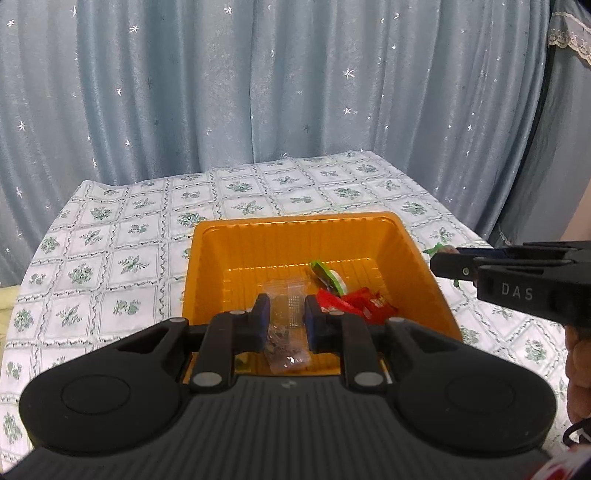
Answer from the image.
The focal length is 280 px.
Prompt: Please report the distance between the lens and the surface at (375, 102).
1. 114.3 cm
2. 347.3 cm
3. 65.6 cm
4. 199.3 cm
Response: 3

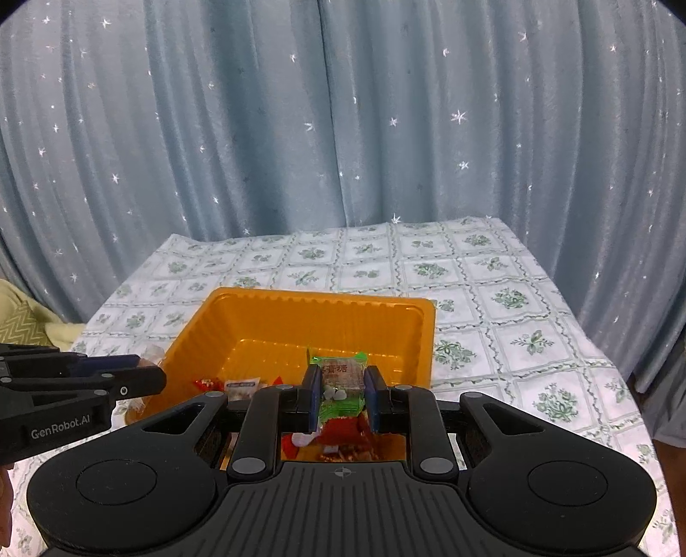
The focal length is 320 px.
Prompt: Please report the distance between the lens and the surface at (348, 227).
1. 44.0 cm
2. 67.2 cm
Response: 2

